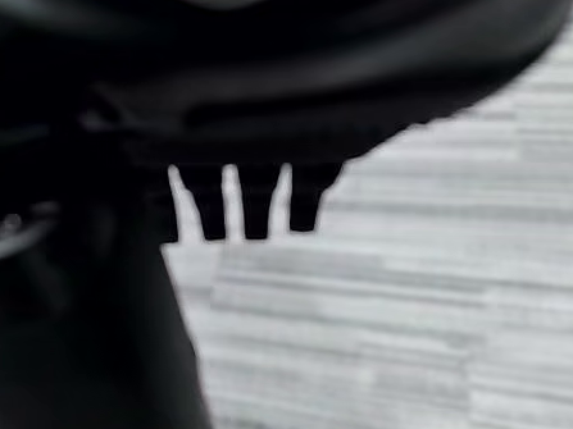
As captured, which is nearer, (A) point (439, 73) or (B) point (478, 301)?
(A) point (439, 73)

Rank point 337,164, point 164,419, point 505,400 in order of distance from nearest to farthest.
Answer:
1. point 164,419
2. point 337,164
3. point 505,400

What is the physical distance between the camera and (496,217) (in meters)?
0.696

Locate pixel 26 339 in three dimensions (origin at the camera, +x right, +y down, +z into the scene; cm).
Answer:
(-3.4, 1.7, 4.7)

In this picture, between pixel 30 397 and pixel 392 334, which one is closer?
pixel 30 397

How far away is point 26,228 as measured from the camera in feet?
0.151

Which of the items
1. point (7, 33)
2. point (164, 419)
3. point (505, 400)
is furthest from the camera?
point (505, 400)

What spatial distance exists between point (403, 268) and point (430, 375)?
172 mm

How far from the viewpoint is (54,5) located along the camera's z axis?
1.66 inches

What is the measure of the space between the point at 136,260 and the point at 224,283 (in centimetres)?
64.2

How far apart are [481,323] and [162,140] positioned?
0.673 meters

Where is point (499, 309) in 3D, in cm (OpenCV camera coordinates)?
(32.9, 15.0, 63.0)

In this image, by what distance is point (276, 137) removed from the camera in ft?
0.209

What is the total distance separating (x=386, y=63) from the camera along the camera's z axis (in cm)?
5.2

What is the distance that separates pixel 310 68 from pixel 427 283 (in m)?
0.659

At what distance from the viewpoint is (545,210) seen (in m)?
0.696

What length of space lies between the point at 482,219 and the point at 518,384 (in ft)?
0.867

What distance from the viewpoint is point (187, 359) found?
2.75 inches

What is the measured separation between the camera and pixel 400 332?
24.64 inches

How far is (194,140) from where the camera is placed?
61mm

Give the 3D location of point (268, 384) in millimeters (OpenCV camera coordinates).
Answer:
(-29, 273, 603)

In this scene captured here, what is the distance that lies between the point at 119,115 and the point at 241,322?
63.3 cm

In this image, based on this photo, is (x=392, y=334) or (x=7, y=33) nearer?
(x=7, y=33)
